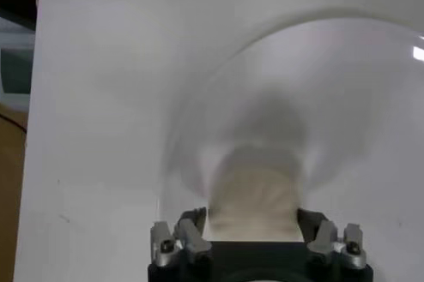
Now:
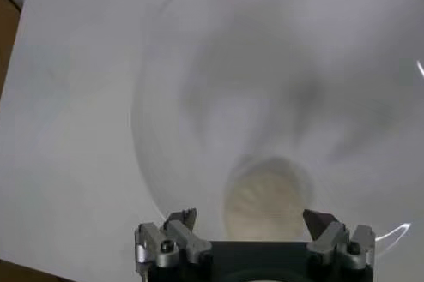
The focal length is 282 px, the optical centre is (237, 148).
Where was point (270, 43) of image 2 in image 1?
[296, 126]
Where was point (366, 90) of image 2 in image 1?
[415, 150]
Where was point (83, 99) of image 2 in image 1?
[105, 233]
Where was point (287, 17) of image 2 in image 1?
[308, 95]
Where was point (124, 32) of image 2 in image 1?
[136, 151]
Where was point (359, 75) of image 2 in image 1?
[402, 136]
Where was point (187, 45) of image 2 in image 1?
[208, 152]
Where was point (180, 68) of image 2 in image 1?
[205, 178]
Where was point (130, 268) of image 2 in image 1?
out of view
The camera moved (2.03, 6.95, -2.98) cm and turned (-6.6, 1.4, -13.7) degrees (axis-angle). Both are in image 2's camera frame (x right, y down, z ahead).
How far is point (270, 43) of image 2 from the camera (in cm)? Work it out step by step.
Match in image 1: (296, 126)
Lens distortion: small
Corrected for the turn = (296, 126) rotated by (6.6, -1.4, 13.7) degrees = (297, 107)
Shift in y = 107 - 43 = 64 px
Pixels from centre = 107 - 148 = -41 px
Depth = (focal length × move down - pixels from centre × move ahead) / shift = (282 × 6.95 - (-41) × (-2.98)) / 64 = (1959.9 - 122.18) / 64 = 1837.72 / 64 = 28.7 cm
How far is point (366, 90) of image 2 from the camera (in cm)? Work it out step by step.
Match in image 1: (415, 150)
Lens distortion: small
Corrected for the turn = (415, 150) rotated by (6.6, -1.4, 13.7) degrees = (404, 159)
Shift in y = 159 - 90 = 69 px
Pixels from centre = 159 - 148 = 11 px
Depth = (focal length × move down - pixels from centre × move ahead) / shift = (282 × 6.95 - 11 × (-2.98)) / 69 = (1959.9 - (-32.78)) / 69 = 1992.68 / 69 = 28.9 cm
